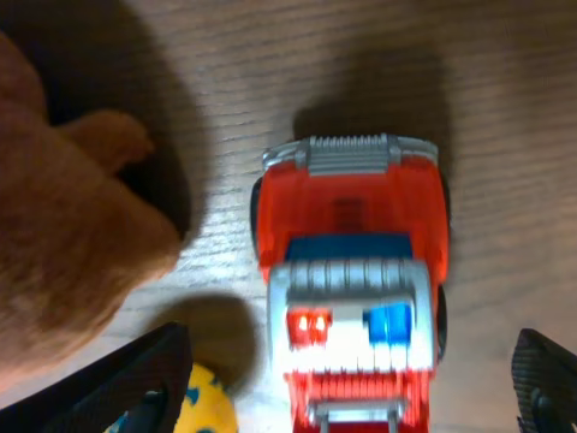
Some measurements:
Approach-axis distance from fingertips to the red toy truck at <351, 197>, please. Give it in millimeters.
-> 25 mm.
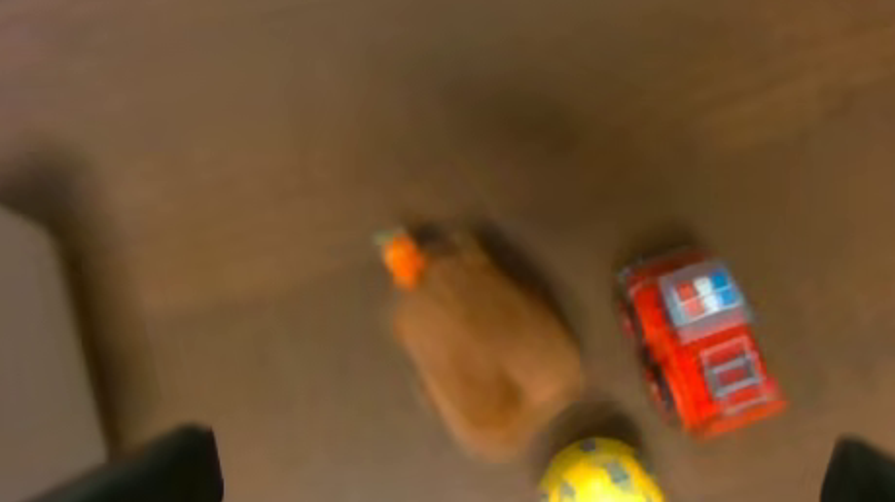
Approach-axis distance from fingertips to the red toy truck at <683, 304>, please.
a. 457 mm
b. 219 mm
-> b
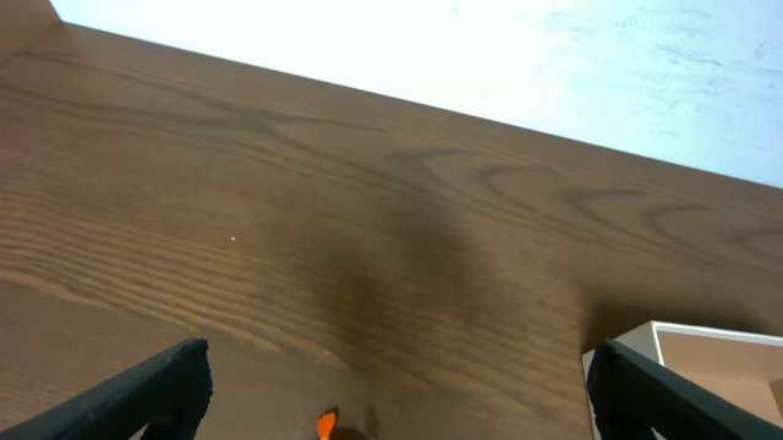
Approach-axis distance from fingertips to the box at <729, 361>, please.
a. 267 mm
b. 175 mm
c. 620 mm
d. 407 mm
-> b
